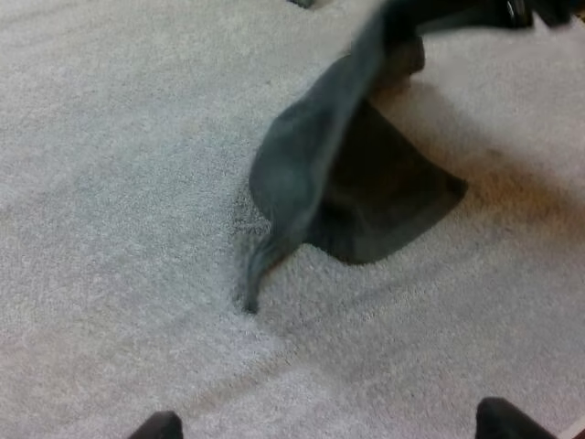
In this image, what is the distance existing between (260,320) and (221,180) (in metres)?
0.119

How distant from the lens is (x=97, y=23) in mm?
498

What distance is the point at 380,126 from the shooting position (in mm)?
487

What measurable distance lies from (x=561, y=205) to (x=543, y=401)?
176 millimetres

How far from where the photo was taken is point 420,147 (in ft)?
1.590

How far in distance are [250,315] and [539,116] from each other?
0.345m

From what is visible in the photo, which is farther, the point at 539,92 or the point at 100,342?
the point at 539,92

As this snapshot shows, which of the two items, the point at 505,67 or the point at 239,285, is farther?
the point at 505,67

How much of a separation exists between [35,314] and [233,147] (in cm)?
19.1

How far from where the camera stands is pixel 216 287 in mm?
385

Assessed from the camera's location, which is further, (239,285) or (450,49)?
(450,49)

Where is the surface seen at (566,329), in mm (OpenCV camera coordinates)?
(192, 74, 410)

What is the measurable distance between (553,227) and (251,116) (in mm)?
266

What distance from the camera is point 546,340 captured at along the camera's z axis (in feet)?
1.321

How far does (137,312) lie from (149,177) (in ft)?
0.355

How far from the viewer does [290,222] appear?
0.419 m

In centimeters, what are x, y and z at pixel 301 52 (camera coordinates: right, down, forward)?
(-0.2, -16.5, 52.4)

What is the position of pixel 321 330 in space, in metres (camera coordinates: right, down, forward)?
(0.012, 0.070, 0.381)

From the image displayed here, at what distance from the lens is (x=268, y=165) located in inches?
17.41

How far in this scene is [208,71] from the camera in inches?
19.35

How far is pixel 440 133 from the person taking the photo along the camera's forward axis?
0.497 m
